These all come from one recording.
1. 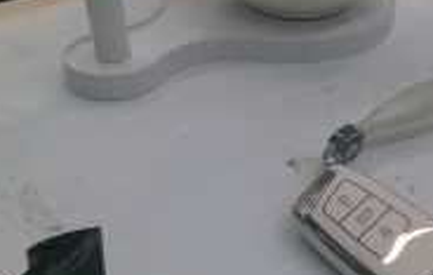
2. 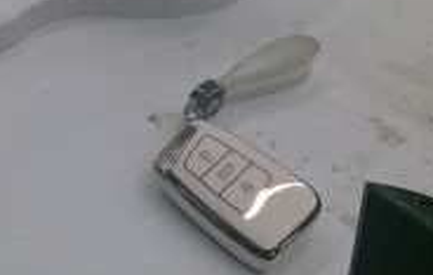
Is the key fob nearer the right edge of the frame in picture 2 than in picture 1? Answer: no
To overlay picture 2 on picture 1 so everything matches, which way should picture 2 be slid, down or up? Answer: down
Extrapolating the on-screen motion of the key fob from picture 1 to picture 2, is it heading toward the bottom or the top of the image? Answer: the top
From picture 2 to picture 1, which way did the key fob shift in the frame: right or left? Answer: right
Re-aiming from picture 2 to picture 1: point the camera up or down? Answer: up
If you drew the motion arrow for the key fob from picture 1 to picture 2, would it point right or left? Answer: left
